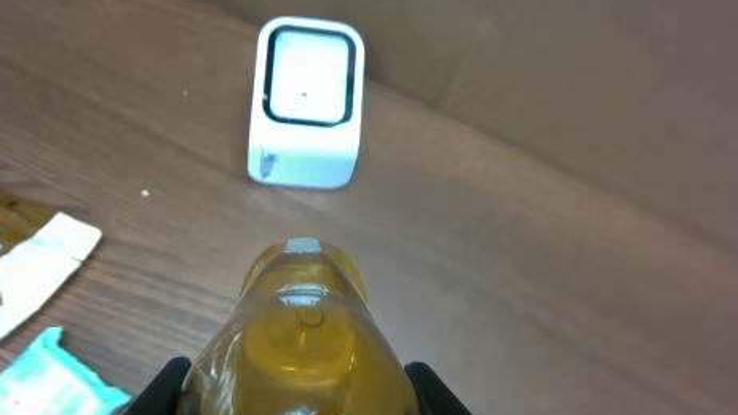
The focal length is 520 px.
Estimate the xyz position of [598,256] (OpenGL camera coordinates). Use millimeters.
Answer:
(204, -44, -489)

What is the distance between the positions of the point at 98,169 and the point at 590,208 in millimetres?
449

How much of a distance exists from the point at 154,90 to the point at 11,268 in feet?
0.672

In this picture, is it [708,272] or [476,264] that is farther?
[708,272]

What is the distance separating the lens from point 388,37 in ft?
1.574

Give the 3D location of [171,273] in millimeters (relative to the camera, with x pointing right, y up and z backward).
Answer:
(-156, -52, -396)

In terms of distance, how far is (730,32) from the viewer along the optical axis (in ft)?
1.195

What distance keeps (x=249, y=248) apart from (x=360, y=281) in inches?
3.71

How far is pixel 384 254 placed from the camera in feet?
1.456

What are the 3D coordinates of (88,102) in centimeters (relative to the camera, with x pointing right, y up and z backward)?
(-25.6, 9.6, -44.6)

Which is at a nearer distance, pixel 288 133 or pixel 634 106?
pixel 288 133

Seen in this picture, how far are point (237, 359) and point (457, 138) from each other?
0.462m

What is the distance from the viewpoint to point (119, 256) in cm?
39.2

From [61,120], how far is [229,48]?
0.173 m

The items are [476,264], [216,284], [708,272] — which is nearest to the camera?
[216,284]

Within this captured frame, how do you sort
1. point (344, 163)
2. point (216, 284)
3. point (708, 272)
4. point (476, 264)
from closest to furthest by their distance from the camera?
1. point (216, 284)
2. point (344, 163)
3. point (476, 264)
4. point (708, 272)

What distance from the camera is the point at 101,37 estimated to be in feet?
1.576

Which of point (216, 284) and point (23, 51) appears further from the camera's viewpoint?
point (23, 51)

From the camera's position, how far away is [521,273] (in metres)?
0.464

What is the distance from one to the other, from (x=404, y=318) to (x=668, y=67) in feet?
0.890

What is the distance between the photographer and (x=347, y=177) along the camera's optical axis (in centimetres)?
44.6

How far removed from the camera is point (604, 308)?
1.531 feet

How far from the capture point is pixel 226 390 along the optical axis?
2.88 inches
